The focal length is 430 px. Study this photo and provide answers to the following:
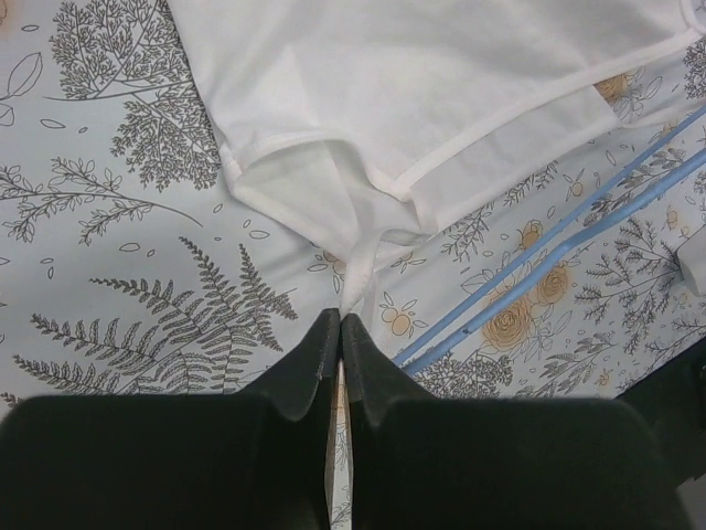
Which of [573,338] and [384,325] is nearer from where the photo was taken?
[384,325]

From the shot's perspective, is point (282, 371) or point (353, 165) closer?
point (282, 371)

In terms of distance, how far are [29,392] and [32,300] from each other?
0.043 m

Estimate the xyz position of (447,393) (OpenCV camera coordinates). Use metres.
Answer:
(0.065, 0.079, 0.275)

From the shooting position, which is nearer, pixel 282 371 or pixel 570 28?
pixel 282 371

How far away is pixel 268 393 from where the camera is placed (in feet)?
0.252

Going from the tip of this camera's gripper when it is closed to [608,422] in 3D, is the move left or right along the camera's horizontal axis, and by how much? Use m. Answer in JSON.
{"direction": "right", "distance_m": 0.021}

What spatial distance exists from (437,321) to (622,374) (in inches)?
7.03

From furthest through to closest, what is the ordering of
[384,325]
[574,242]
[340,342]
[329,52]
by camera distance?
1. [574,242]
2. [384,325]
3. [329,52]
4. [340,342]

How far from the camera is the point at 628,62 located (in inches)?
11.15

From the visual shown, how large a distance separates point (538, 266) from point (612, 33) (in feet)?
0.514

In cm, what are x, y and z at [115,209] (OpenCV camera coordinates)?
(-10.4, -2.7, 19.4)

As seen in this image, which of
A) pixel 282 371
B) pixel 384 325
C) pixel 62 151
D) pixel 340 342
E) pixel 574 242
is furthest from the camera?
pixel 574 242

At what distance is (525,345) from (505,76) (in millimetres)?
171

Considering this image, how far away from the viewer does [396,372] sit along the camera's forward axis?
9.0 centimetres

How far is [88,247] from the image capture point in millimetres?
193

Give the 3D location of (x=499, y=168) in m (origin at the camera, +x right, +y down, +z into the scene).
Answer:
(0.094, -0.061, 0.261)

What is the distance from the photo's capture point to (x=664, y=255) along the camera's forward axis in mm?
325

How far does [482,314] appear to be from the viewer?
0.274 meters

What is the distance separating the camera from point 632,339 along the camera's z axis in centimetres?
32.8

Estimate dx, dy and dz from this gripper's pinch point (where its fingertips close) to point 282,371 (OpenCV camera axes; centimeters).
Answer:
(-1.1, 0.3, -6.0)

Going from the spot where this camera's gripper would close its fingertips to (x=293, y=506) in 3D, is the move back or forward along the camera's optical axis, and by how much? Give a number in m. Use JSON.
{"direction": "back", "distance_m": 0.098}

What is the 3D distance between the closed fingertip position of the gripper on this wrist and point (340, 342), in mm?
37

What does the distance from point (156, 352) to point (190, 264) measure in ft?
0.152

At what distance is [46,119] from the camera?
18.0 centimetres

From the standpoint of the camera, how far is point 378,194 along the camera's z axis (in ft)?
0.776

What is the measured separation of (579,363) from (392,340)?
0.156 metres
